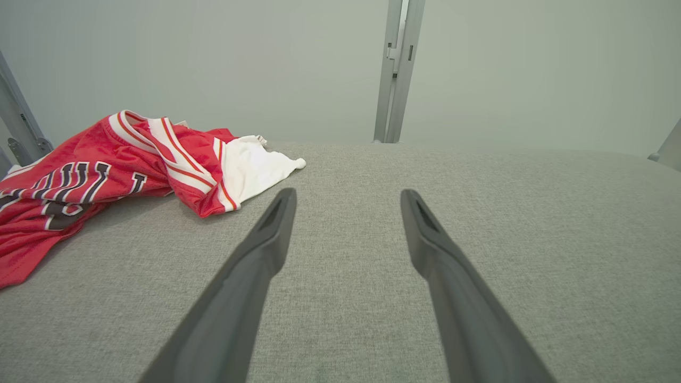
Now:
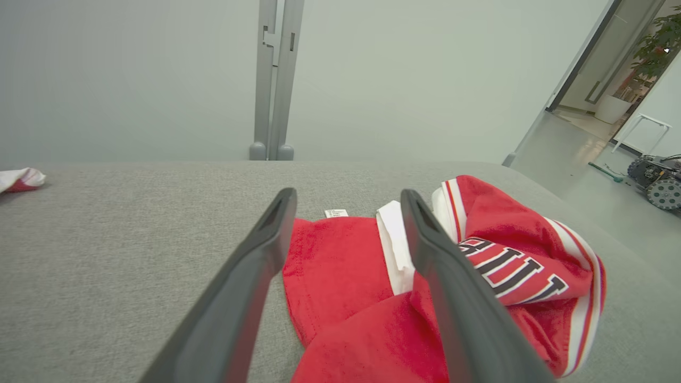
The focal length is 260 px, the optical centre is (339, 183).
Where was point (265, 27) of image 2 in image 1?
[389, 44]
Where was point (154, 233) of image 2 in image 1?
[337, 172]
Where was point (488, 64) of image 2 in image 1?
[615, 52]
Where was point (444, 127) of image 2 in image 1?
[565, 122]
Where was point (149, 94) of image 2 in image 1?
[302, 103]
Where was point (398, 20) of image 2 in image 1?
[509, 20]
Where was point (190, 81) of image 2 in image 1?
[331, 92]
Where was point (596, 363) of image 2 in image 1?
out of view
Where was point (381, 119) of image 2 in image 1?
[492, 115]
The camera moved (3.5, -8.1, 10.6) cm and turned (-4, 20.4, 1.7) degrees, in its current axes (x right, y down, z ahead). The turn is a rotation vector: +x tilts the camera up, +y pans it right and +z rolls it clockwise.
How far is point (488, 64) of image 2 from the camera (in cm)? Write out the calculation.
In image 1: (615, 52)
Lens distortion: too large to triangulate
Depth ≈ 74.3 cm
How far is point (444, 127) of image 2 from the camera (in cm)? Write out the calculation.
In image 1: (565, 122)
Lens distortion: too large to triangulate
Depth ≈ 83.5 cm
